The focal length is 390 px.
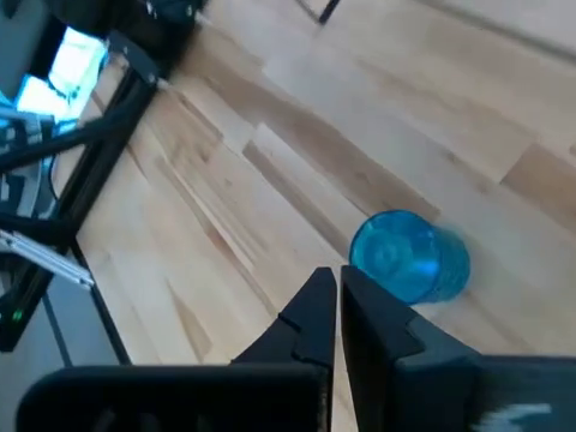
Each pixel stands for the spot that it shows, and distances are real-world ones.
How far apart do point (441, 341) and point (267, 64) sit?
17.72 inches

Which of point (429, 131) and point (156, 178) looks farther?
point (156, 178)

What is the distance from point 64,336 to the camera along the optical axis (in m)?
2.323

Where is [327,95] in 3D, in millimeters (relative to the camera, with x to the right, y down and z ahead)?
(41, -125, 404)

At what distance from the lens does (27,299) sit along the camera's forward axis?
2.345 ft

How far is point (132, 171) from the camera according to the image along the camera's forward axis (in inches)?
23.65

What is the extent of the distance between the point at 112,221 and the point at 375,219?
485mm

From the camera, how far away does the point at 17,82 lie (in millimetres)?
790

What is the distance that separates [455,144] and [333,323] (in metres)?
0.289

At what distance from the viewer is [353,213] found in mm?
364

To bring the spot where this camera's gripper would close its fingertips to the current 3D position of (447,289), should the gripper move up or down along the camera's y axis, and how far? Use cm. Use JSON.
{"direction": "down", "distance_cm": 3.3}

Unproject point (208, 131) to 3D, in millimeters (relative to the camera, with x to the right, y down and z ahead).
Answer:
(-103, -110, 509)

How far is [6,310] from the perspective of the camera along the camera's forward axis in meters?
0.732

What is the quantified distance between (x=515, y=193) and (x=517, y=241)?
1.42 inches

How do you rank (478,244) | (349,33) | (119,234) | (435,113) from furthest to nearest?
(119,234), (349,33), (435,113), (478,244)

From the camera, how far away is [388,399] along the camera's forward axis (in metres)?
0.062

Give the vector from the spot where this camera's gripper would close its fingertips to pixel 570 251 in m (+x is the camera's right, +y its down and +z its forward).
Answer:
(0.180, 0.006, 0.151)

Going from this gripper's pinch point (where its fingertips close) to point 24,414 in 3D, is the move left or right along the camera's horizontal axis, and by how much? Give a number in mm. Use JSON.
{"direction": "left", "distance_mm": 38}

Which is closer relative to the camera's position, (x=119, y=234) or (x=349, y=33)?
(x=349, y=33)

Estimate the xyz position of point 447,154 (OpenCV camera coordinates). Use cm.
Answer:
(13.3, -5.2, 32.1)

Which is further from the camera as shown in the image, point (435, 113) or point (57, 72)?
point (57, 72)

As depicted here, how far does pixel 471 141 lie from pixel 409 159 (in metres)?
0.051

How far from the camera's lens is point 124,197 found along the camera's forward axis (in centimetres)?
60.2

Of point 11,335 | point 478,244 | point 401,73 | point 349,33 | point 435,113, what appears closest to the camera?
point 478,244

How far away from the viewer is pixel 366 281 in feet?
0.305

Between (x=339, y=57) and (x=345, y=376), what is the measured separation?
0.313 m

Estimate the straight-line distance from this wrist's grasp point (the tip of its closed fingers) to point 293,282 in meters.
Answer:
0.287
